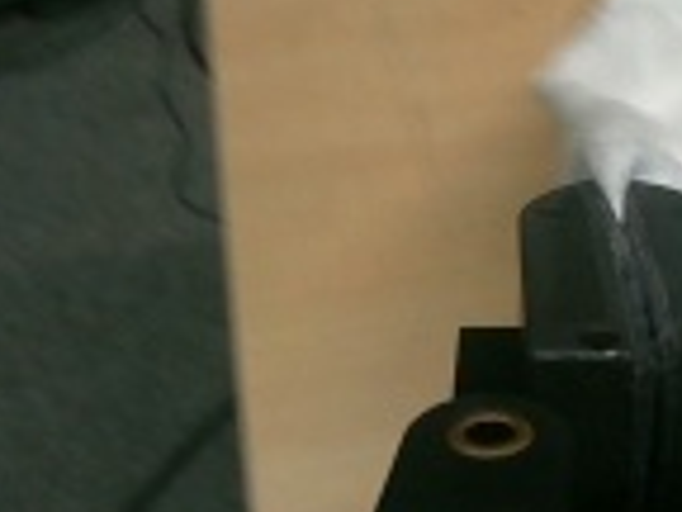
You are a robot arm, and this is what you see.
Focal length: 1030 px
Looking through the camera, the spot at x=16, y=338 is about 121 centimetres away.
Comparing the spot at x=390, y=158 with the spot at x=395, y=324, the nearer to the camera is the spot at x=395, y=324.
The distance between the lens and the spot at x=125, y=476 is 106 centimetres.
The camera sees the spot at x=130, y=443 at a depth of 109 centimetres.
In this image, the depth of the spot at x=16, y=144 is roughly 145 centimetres.
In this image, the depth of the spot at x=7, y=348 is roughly 120 centimetres.
